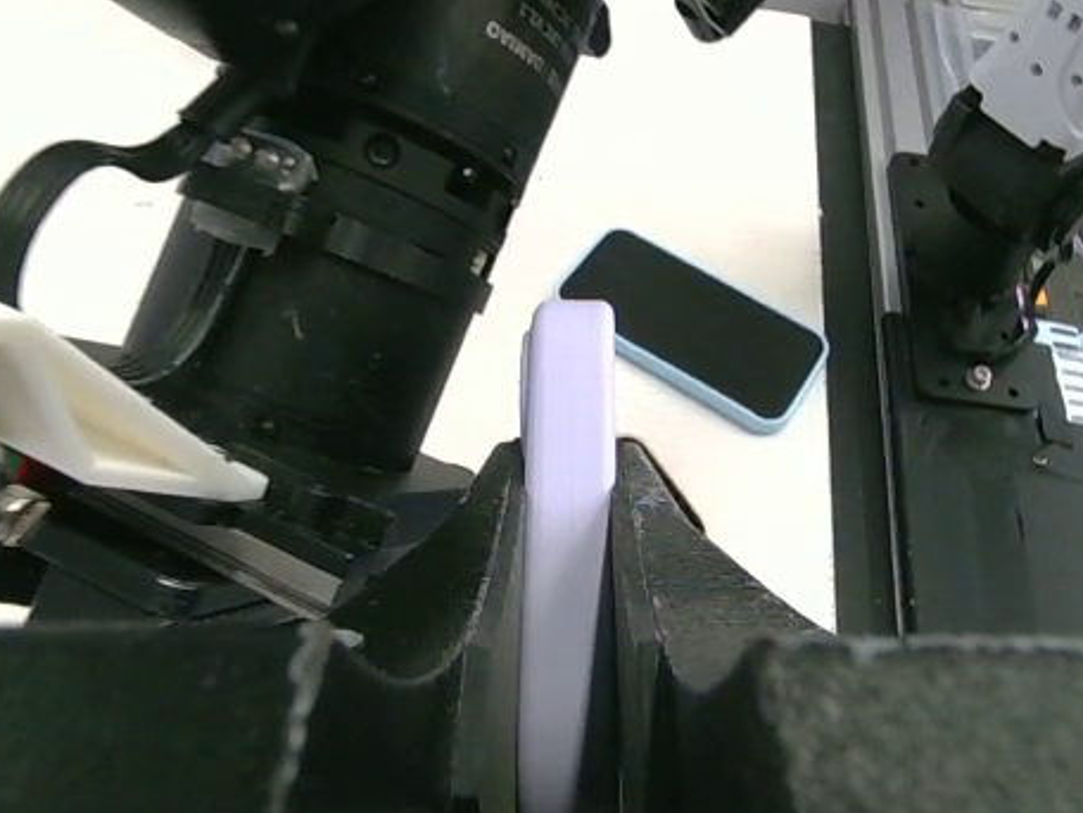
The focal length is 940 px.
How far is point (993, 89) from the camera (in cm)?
44.4
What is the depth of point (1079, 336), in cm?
56.3
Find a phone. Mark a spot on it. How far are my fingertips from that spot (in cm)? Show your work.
Where the fingertips would meet: pixel (572, 464), depth ≈ 14.9 cm
Phone: pixel (697, 331), depth ≈ 52.8 cm
Forward = object depth - fingertip depth = 52.8 - 14.9 = 37.9 cm
Right of the fingertips ≈ 6.6 cm
Down from the fingertips ≈ -3.2 cm
Distance = √(forward² + right² + down²) = √(37.9² + 6.6² + (-3.2)²) = 38.6 cm
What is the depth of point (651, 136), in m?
0.630
